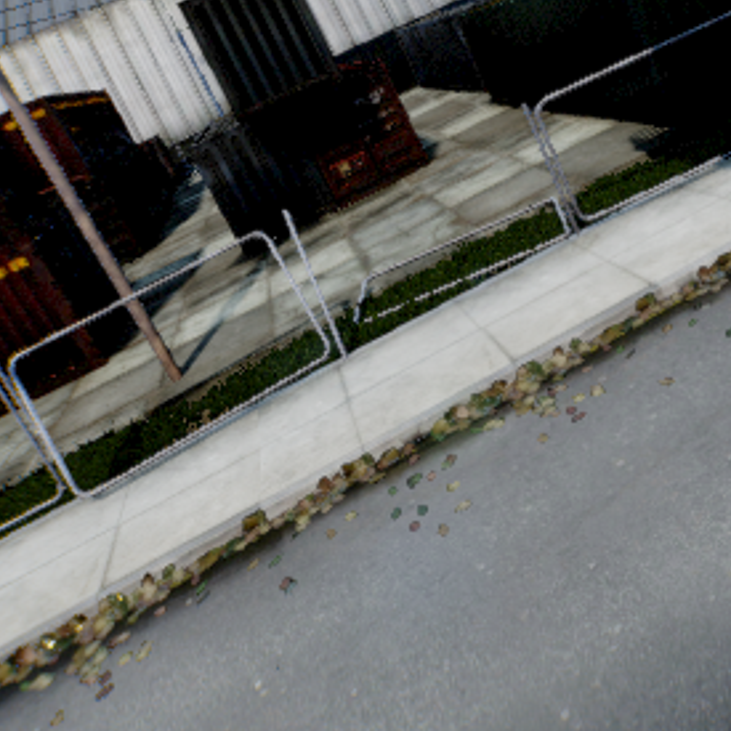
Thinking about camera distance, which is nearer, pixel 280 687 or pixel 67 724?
pixel 280 687

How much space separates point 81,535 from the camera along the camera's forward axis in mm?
11252

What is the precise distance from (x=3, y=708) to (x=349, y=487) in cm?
357

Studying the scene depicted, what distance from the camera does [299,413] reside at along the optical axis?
1127 centimetres

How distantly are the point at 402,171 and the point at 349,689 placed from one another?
1670cm

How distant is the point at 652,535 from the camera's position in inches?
253

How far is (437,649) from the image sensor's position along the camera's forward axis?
6661 millimetres

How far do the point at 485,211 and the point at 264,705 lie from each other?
1028 cm

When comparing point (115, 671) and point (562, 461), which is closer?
point (562, 461)

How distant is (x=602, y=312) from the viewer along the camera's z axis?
9.50 meters

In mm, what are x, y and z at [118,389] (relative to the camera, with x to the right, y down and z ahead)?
(-4258, 242, 16322)

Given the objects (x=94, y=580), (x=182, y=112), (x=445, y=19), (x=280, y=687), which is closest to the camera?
(x=280, y=687)

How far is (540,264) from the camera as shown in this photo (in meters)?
11.7

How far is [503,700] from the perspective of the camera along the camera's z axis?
19.5 feet

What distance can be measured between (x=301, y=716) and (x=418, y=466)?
2.82m

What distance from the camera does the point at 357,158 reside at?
21.5 meters

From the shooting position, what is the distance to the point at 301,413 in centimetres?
1123

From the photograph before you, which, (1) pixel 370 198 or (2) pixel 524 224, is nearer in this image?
(2) pixel 524 224

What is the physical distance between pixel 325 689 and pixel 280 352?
7.39 meters

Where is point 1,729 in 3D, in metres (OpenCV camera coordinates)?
(-3.08, 3.04, 8.82)

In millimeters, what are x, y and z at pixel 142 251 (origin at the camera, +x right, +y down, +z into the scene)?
(-7349, -4102, 29933)

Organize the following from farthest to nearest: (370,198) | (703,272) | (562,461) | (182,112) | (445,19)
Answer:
1. (182,112)
2. (445,19)
3. (370,198)
4. (703,272)
5. (562,461)

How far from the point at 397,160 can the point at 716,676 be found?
18.0 metres
